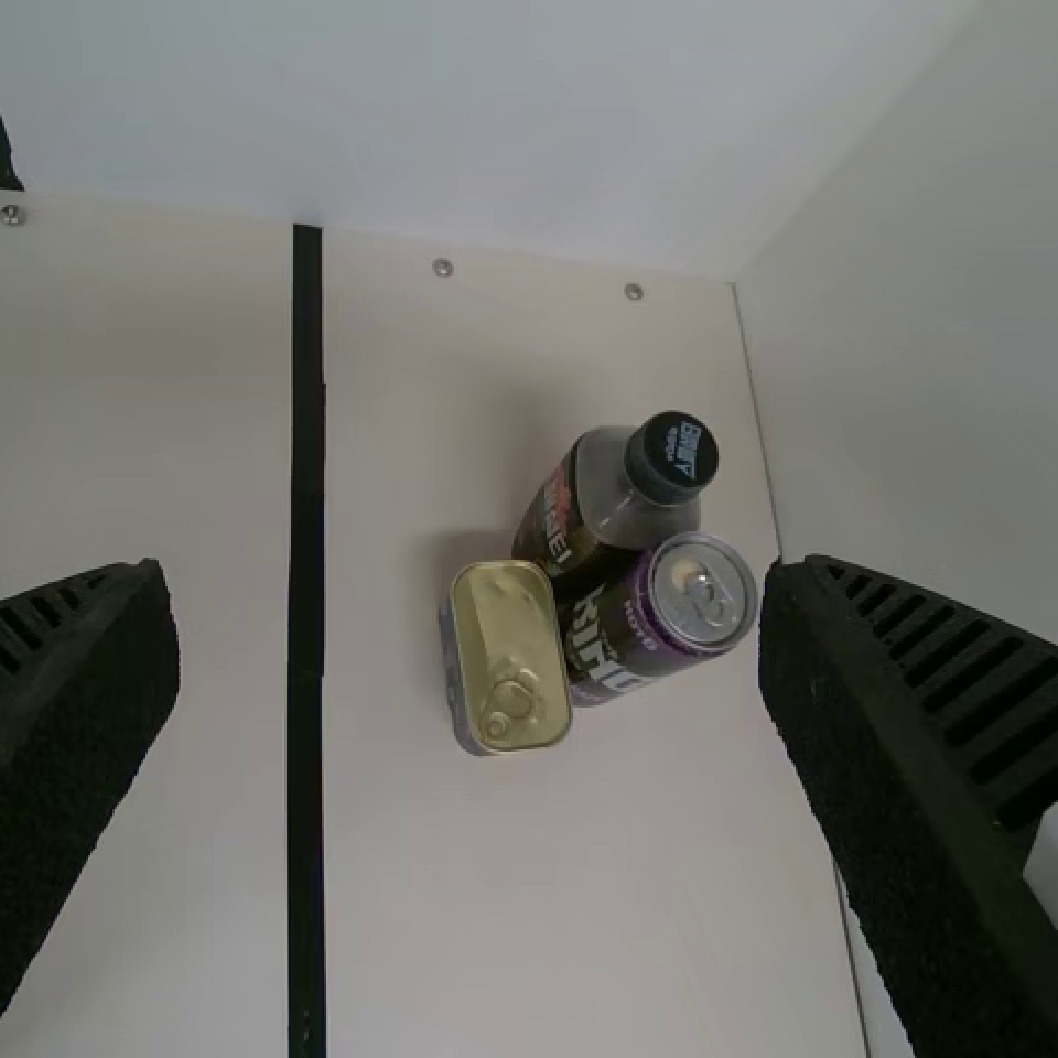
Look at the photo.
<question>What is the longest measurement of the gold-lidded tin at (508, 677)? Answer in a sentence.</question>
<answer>My estimate is 9.8 centimeters.</answer>
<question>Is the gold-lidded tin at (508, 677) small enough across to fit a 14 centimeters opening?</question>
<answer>Yes.</answer>
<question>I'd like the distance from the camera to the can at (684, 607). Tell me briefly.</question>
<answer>Depth: 37.8 centimeters.</answer>
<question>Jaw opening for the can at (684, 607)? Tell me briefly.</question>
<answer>Looks like 5.1 centimeters.</answer>
